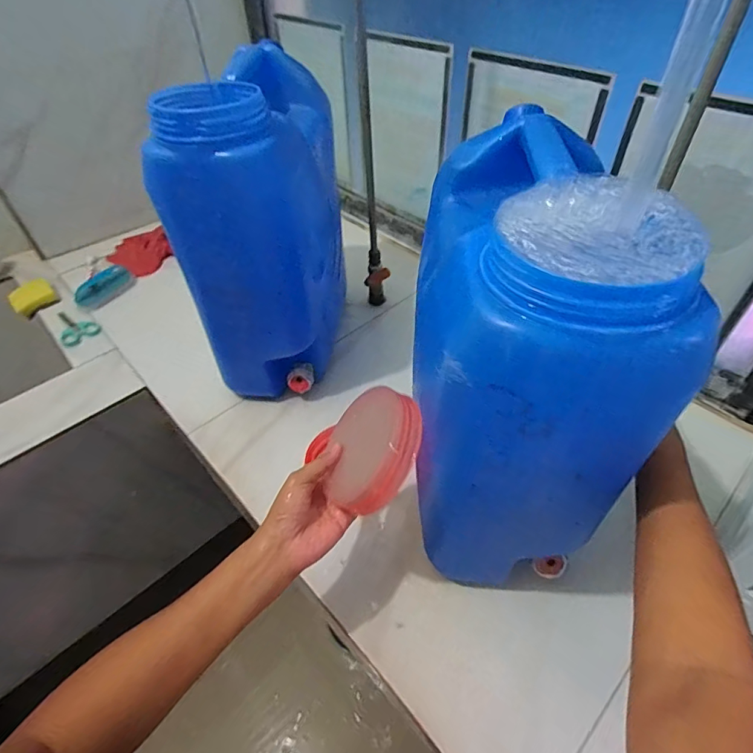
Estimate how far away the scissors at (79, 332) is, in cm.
86.2
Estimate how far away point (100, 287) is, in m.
0.897
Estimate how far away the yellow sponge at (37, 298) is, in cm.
90.4
